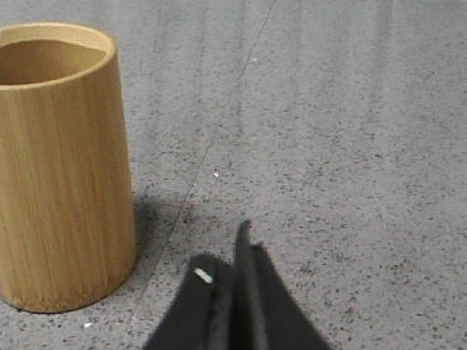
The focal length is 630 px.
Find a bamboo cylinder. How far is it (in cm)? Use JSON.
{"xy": [49, 167], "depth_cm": 28.9}
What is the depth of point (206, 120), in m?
0.509
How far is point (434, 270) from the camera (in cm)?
35.1
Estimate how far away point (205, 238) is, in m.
0.380
